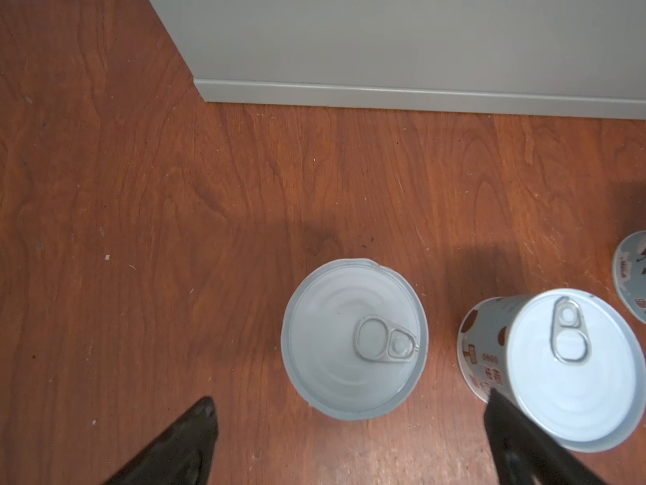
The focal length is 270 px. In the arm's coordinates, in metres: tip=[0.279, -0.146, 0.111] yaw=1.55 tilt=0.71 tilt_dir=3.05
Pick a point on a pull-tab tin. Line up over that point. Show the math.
Pull-tab tin: at (384, 342)
Going straight down, the gripper lands at: (344, 385)
Offset right in the picture ≈ 0.021 m
Offset up in the picture ≈ 0.019 m
Picture right, in the arm's axes = (cos(yaw), sin(yaw)) = (cos(1.55), sin(1.55)) = (0.021, 1.000)
Picture up, in the arm's axes = (-sin(yaw), cos(yaw)) = (-1.000, 0.021)
Move = offset right · picture right + offset up · picture up = 0.021 · (0.021, 1.000) + 0.019 · (-1.000, 0.021) = (-0.019, 0.021) m
Target = tip + move = (0.279, -0.146) + (-0.019, 0.021) = (0.260, -0.125) m
Distance to move = √((-0.019)² + 0.021²) = 0.028 m
Lined up before the move (within 0.02 m)? 0.028 ≥ 0.02, so no
